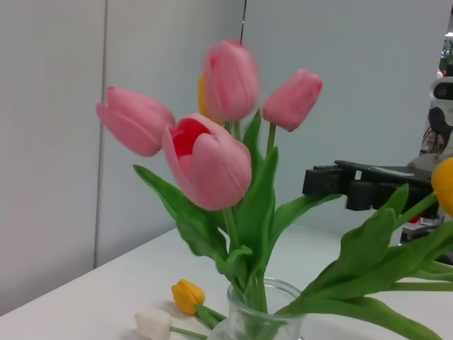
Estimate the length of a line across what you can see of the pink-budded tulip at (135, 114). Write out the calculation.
Physical span ≈ 3.0 cm
Edge pixels: (120, 141), (147, 96)
Span in the image = √((147 − 120)² + (141 − 96)²) = 52 px
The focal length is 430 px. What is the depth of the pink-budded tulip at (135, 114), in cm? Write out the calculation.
Distance = focal length × physical span ÷ span in the image = 430 × 3.0 ÷ 52 = 24.8 cm
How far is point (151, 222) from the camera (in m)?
0.83
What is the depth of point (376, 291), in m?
0.24
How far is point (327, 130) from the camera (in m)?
0.98
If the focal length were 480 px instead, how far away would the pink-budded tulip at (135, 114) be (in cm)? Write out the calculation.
Distance = focal length × physical span ÷ span in the image = 480 × 3.0 ÷ 52 = 27.7 cm
